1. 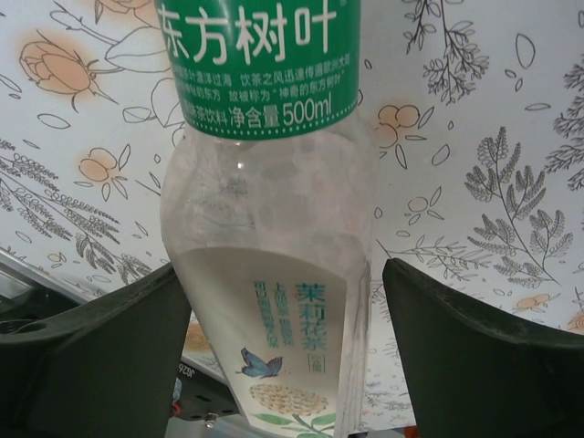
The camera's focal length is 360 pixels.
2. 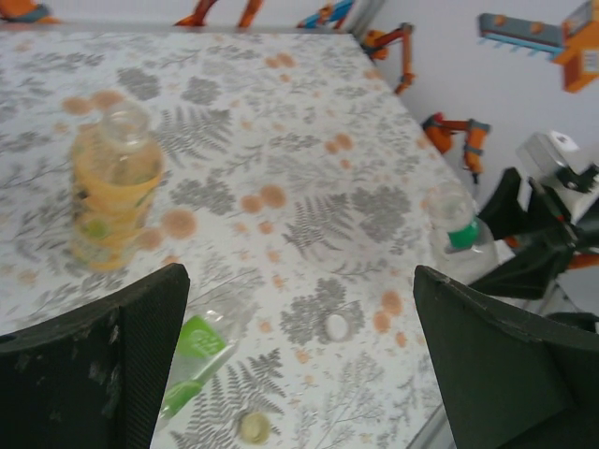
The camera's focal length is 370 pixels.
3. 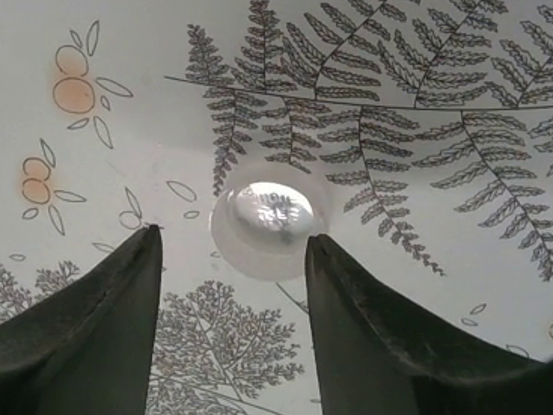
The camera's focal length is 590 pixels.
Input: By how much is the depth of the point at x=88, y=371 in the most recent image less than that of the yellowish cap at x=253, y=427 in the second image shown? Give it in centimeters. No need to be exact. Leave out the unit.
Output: 30
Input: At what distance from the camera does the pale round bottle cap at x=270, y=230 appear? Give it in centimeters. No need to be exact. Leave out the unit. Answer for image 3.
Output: 18
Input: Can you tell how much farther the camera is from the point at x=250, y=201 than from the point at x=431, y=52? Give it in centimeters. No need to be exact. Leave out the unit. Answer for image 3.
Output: 3
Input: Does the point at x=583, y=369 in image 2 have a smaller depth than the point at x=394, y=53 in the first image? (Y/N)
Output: Y
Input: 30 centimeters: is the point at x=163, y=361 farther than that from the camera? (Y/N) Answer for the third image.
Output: N
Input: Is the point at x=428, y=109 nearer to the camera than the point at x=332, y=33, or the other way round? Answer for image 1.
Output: point at x=332, y=33
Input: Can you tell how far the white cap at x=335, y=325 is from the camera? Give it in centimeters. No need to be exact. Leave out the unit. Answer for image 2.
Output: 49
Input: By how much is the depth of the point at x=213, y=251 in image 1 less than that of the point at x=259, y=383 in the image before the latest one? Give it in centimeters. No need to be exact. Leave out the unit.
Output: 32
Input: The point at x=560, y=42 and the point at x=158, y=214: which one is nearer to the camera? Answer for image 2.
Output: point at x=158, y=214
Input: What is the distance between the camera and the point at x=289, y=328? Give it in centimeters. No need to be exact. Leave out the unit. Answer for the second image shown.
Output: 45
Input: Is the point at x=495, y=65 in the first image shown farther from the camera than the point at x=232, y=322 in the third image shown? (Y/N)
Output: N
